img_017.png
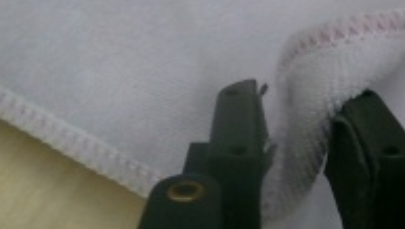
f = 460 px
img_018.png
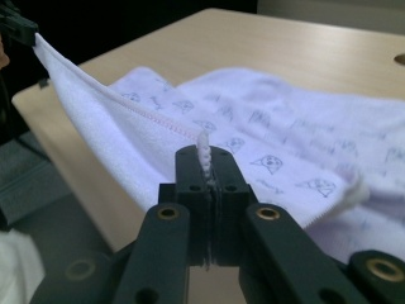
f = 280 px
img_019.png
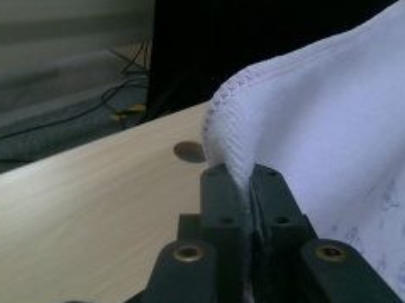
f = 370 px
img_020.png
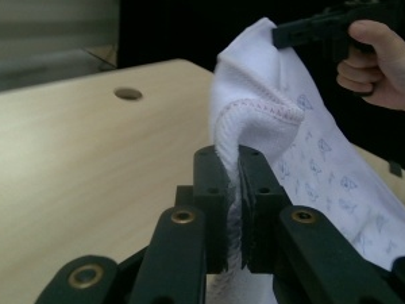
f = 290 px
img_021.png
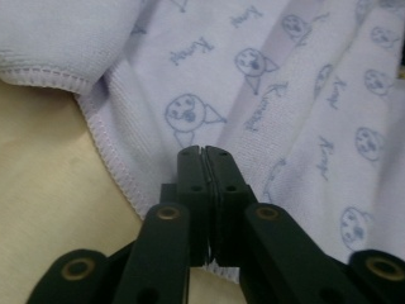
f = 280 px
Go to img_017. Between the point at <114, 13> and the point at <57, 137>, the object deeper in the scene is the point at <114, 13>.
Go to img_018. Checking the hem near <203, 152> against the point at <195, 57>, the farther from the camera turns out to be the point at <195, 57>.
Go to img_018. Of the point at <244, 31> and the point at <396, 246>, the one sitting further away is the point at <244, 31>.
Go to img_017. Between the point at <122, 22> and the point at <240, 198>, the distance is 9.8 centimetres.
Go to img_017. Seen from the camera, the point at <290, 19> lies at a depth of 17.5 centimetres.
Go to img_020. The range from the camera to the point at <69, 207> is 29.2 centimetres.
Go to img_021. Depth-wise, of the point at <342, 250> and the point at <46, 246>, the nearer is the point at <46, 246>.
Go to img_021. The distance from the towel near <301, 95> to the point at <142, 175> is 11.7 centimetres.
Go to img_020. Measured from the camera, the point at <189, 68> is 68.2 centimetres away.
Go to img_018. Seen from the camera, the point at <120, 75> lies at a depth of 56.8 centimetres.
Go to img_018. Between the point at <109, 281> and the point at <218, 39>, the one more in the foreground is the point at <109, 281>.
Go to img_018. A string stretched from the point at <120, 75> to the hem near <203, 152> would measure 51.3 centimetres.
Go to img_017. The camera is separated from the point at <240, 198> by 7.7 centimetres.
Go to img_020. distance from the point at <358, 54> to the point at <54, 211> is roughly 35.3 centimetres
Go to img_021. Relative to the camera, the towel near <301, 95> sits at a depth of 17.9 centimetres.
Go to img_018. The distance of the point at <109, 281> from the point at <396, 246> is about 23.5 centimetres.
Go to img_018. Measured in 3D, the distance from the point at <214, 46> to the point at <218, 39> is 3.6 centimetres.
